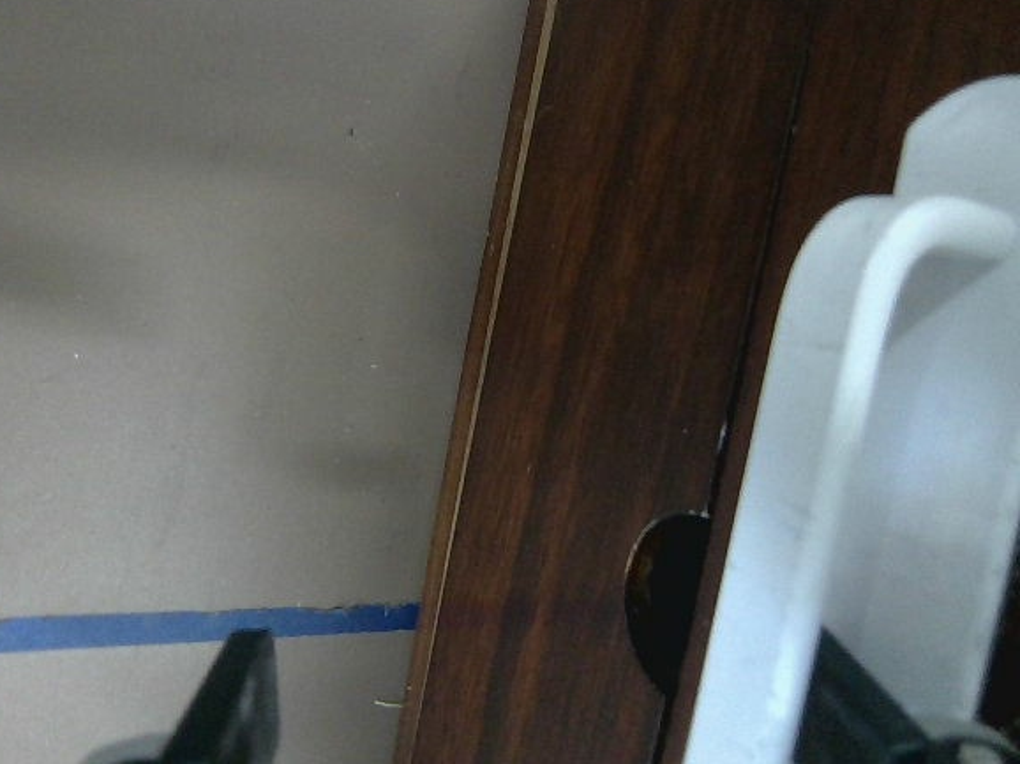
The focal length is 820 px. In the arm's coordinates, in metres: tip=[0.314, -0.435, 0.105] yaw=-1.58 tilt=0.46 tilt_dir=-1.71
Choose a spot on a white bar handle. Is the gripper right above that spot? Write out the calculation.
White bar handle: at (879, 447)
Where the gripper would land: (344, 480)
Gap right in the picture ≈ 0.038 m
Gap up in the picture ≈ 0.046 m
Picture right, in the arm's axes = (cos(yaw), sin(yaw)) = (cos(-1.58), sin(-1.58)) = (-0.009, -1.000)
Picture up, in the arm's axes = (-sin(yaw), cos(yaw)) = (1.000, -0.009)
Move = gap right · picture right + gap up · picture up = 0.038 · (-0.009, -1.000) + 0.046 · (1.000, -0.009) = (0.046, -0.038) m
Goal = tip + move = (0.314, -0.435) + (0.046, -0.038) = (0.360, -0.473) m
Distance to move = √(0.046² + (-0.038)²) = 0.060 m
Lined up (within 0.02 m)? 0.060 ≥ 0.02, so no
